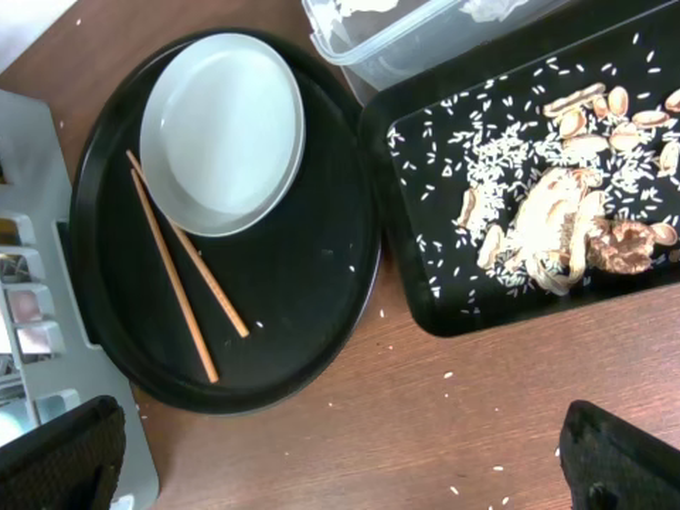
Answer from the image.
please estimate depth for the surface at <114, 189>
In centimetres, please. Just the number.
50.6
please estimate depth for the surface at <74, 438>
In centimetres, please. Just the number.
7.8
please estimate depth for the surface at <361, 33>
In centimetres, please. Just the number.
36.7
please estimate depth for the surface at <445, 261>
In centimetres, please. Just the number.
35.8
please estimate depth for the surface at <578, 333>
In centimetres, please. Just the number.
32.3
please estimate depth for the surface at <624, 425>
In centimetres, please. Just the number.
7.8
